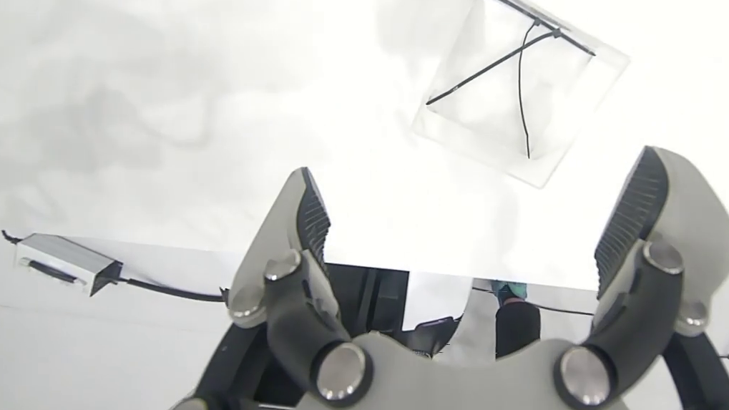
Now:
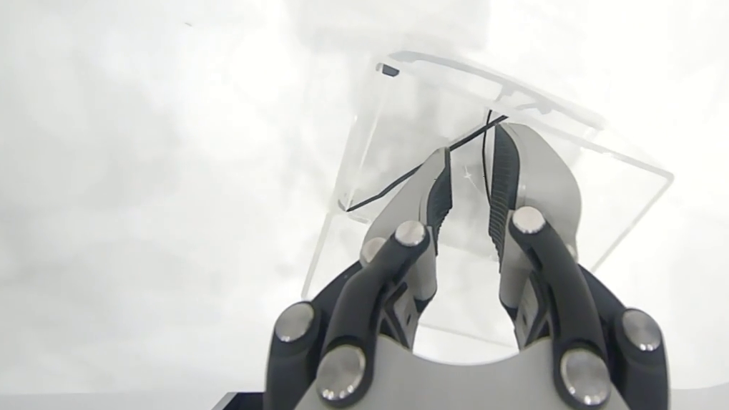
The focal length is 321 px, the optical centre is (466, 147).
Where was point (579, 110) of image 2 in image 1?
[583, 39]
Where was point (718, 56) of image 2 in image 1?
[669, 7]
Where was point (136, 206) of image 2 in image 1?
[298, 87]
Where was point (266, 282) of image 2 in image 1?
[362, 157]
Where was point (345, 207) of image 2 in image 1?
[426, 101]
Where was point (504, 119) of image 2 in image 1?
[536, 42]
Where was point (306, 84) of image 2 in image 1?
[420, 9]
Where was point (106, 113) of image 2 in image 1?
[302, 21]
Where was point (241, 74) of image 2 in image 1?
[385, 1]
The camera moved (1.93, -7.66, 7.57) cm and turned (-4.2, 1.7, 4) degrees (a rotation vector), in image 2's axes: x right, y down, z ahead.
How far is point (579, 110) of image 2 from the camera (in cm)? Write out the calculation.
Match in image 1: (583, 39)
Lens distortion: small
Without the rotation = (583, 39) rotated by (4.2, -1.7, -4) degrees = (567, 6)
Parallax in y = 6 - 110 = -104 px
Pixels from centre = 6 - 147 = -141 px
Depth = (focal length * move down - pixels from centre * move ahead) / parallax = (321 * (-7.66) - (-141) * 7.57) / (-104) = (-2458.86 - (-1067.37)) / (-104) = -1391.49 / (-104) = 13.4 cm
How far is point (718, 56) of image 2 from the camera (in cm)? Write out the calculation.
Match in image 1: (669, 7)
Lens distortion: small
Without the rotation = (669, 7) rotated by (4.2, -1.7, -4) degrees = (652, -33)
Parallax in y = -33 - 56 = -89 px
Pixels from centre = -33 - 147 = -180 px
Depth = (focal length * move down - pixels from centre * move ahead) / parallax = (321 * (-7.66) - (-180) * 7.57) / (-89) = (-2458.86 - (-1362.6)) / (-89) = -1096.26 / (-89) = 12.3 cm
